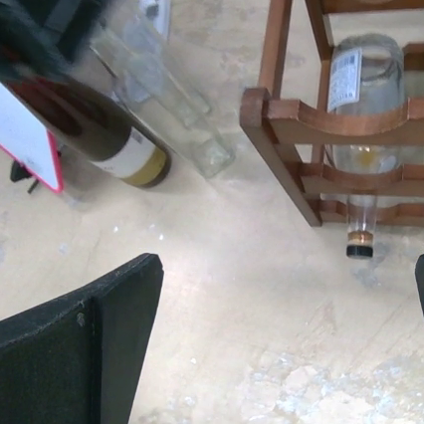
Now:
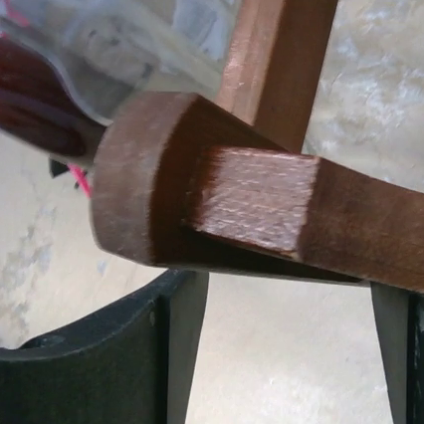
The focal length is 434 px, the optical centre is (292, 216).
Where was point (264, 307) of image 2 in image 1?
[207, 250]
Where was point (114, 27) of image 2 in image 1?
[140, 66]
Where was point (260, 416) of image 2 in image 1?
[211, 319]
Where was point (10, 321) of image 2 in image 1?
out of view
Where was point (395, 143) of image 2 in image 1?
hidden
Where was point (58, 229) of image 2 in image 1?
[11, 228]
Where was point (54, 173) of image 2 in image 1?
[14, 179]
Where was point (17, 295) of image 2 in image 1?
out of view
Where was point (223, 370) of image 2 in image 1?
[180, 297]
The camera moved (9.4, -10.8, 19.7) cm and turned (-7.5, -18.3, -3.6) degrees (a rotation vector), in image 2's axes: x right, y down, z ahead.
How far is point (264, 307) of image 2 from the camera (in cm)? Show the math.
Match in image 1: (207, 250)
Lens distortion: small
Without the rotation = (207, 250) rotated by (7.5, 18.3, 3.6) degrees = (347, 192)
Parallax in y = 192 - 307 = -115 px
Pixels from centre = 192 - 216 = -24 px
Depth = (focal length * move down - pixels from centre * move ahead) / parallax = (434 * (-10.8) - (-24) * 19.7) / (-115) = (-4687.2 - (-472.8)) / (-115) = -4214.4 / (-115) = 36.6 cm
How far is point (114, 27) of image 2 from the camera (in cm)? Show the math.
Match in image 1: (140, 66)
Lens distortion: small
Without the rotation = (140, 66) rotated by (7.5, 18.3, 3.6) degrees = (292, 4)
Parallax in x = 292 - 114 = 178 px
Pixels from centre = 292 - 292 = 0 px
Depth = (focal length * move right - pixels from centre * move ahead) / parallax = (434 * 9.4 - 0 * 19.7) / 178 = (4079.6 - 0) / 178 = 4079.6 / 178 = 22.9 cm
